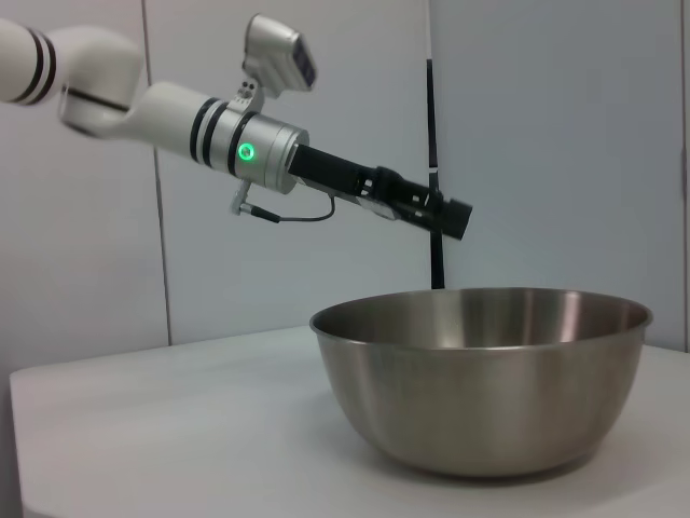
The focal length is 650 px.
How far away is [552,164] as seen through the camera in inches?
32.20

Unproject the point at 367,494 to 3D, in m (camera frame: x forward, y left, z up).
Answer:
(0.412, -0.009, -0.147)

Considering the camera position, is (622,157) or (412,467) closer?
(412,467)

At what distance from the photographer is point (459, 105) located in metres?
0.95

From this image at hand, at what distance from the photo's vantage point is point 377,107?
0.97 meters

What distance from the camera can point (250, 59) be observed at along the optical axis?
0.53 metres

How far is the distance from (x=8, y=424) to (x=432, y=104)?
719mm

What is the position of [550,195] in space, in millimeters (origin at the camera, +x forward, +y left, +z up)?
(829, -250, 82)

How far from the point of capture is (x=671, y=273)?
70.0 centimetres

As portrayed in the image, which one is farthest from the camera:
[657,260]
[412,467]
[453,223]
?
[657,260]

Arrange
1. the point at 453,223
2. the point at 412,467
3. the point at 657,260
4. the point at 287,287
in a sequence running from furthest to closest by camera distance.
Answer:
the point at 287,287, the point at 657,260, the point at 453,223, the point at 412,467

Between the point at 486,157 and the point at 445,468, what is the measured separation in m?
0.59

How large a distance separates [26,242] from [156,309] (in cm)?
17.2

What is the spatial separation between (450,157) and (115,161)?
18.77 inches

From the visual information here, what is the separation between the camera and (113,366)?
77.2 centimetres

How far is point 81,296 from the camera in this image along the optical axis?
80.8 cm

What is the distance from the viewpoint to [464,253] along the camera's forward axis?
994 millimetres

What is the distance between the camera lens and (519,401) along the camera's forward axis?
14.96 inches

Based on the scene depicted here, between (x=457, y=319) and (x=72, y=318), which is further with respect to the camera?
(x=72, y=318)

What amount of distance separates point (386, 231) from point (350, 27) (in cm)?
29.8

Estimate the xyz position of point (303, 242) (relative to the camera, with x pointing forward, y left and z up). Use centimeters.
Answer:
(93.3, 7.0, 2.6)

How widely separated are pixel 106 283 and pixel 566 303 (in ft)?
1.84

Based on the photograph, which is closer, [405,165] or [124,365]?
[124,365]
